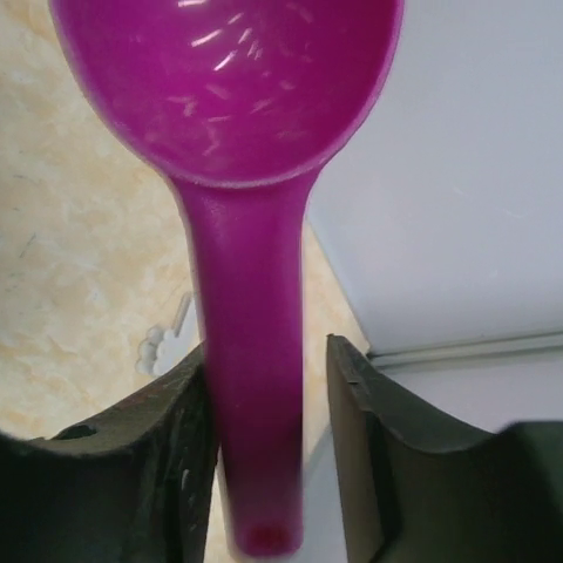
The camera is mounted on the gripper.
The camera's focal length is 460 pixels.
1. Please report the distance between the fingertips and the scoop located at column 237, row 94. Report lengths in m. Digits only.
0.084
